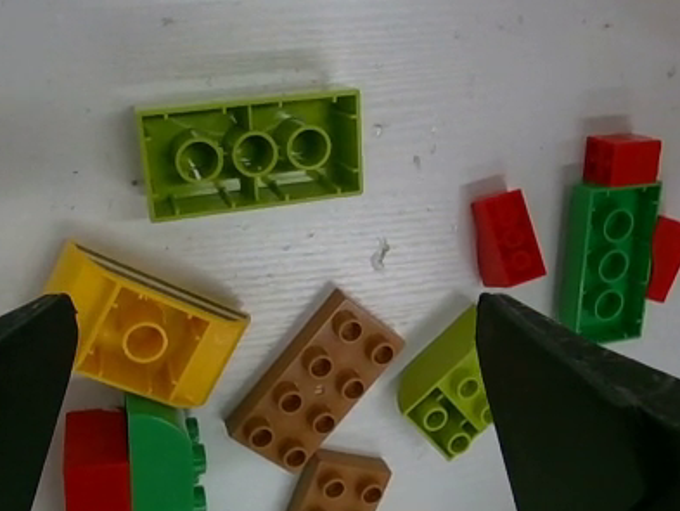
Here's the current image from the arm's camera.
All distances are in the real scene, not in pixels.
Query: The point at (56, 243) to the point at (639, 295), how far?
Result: The distance is about 0.213 metres.
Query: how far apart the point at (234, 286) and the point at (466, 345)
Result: They're about 0.086 metres apart.
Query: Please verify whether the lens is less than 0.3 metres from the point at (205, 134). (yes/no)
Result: Yes
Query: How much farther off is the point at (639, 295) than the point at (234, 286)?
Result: 0.042 metres, approximately.
